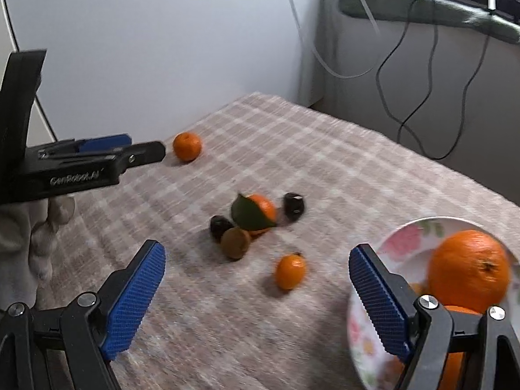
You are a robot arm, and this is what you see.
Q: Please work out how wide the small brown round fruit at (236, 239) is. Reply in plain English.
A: Around 2.6cm, I'd say.
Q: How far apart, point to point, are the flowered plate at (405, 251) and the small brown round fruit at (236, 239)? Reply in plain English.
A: Best guess: 14.5cm.
